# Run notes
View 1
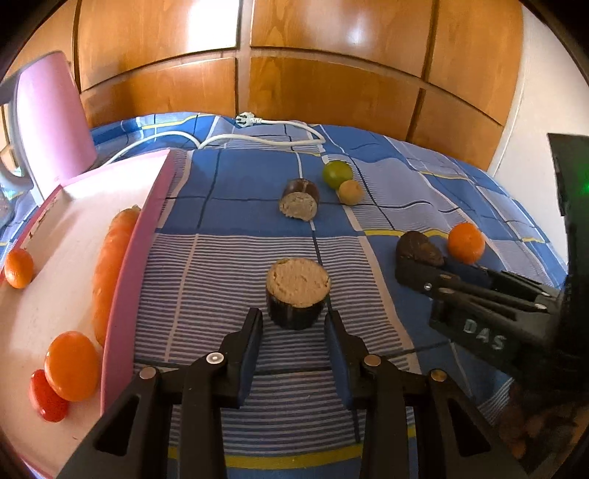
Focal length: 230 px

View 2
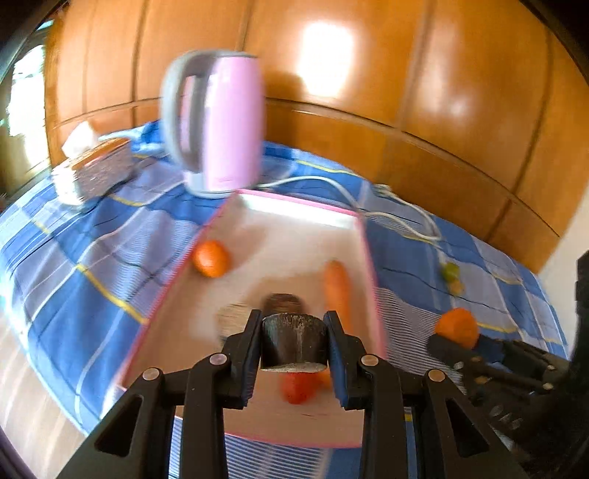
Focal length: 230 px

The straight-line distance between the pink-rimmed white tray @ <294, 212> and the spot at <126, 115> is 0.684 m.
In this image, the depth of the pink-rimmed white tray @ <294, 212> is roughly 0.324 m.
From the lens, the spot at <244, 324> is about 0.164 m away.
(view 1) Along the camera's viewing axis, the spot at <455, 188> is 0.286 m out.
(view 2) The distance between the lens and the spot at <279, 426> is 0.129 m.
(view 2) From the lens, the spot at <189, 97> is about 0.232 m away.
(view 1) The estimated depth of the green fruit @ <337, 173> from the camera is 0.215 m.
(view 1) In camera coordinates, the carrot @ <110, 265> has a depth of 0.101 m.
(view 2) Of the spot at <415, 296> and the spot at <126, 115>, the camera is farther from the spot at <126, 115>.
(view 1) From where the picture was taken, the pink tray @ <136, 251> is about 0.115 m away.
